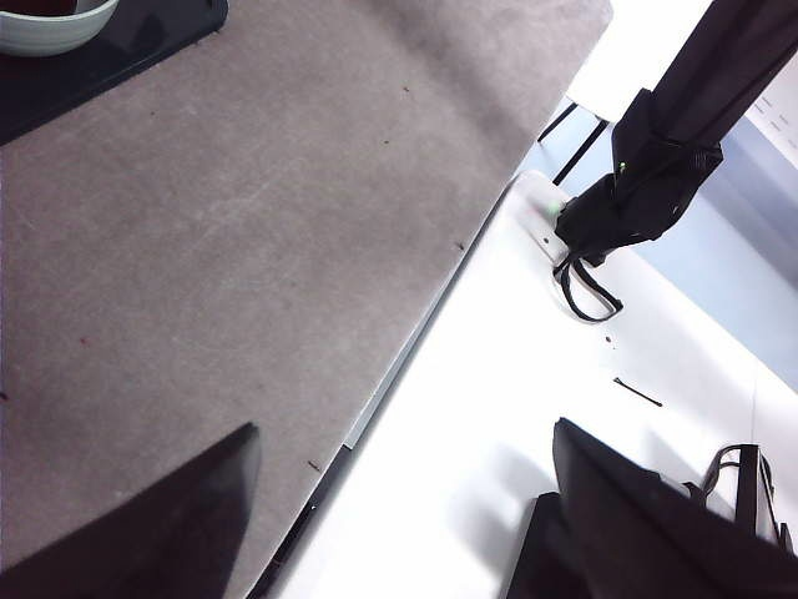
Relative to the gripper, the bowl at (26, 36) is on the left.
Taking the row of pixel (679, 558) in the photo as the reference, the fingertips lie above it.
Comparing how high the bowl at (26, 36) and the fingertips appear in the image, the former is higher.
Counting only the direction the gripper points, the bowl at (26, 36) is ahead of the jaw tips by 22.5 cm.
